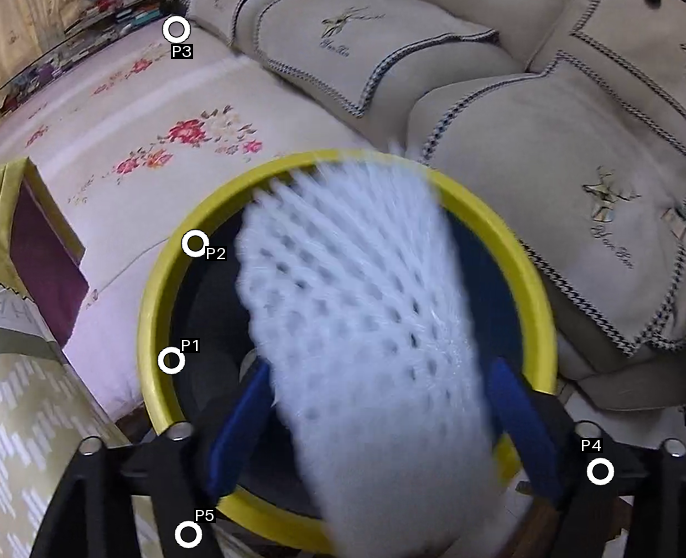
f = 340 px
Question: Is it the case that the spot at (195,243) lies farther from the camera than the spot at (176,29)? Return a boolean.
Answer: False

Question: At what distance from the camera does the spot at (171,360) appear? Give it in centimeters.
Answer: About 16.4 cm

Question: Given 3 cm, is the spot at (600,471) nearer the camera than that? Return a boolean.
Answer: False

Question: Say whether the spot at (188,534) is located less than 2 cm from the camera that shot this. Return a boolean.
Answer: False

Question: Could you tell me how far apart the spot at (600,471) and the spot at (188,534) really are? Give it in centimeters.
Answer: About 8.2 cm

